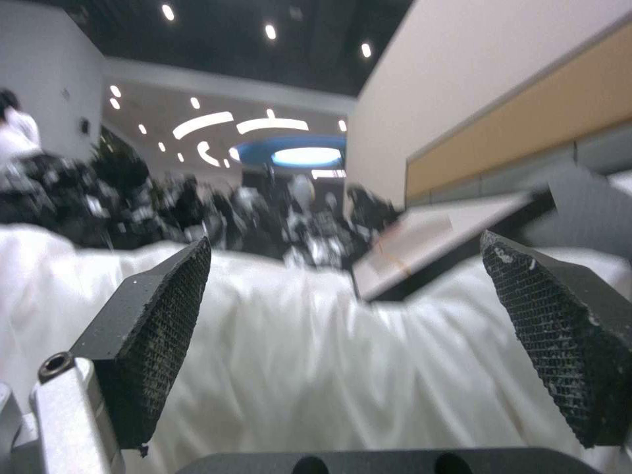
What's the z-distance of point (x=361, y=259) from the camera (millimetres)? Format: JSON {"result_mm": 933}
Point (x=319, y=440) and point (x=584, y=347): which is further from the camera? Format: JSON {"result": "point (x=319, y=440)"}
Work out whether point (x=209, y=447) or point (x=605, y=372) is the more distant one. Format: JSON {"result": "point (x=209, y=447)"}
How much distance separates the camera from point (x=289, y=280) (millimetres)? Format: JSON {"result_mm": 483}
What's the as-the-crow-flies distance from point (x=319, y=440) to point (x=289, y=280) (millimetres)? Format: JSON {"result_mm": 176}
Between point (x=361, y=259) and point (x=569, y=338), how far is it (millimetres)? Format: JSON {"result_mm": 853}
For this image, determine the depth of point (x=569, y=338). Use millimetres. Format: JSON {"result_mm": 83}
